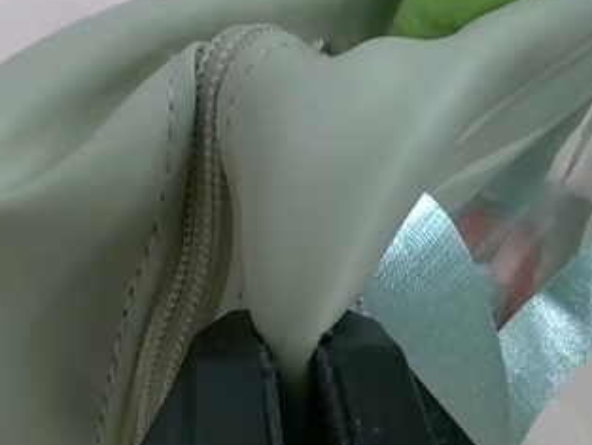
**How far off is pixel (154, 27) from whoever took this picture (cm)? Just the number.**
12.1

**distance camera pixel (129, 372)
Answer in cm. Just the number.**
11.2

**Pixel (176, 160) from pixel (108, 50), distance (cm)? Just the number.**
2.6

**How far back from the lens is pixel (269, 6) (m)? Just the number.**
0.136

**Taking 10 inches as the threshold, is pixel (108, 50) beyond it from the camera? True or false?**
false

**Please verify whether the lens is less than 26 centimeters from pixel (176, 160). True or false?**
true

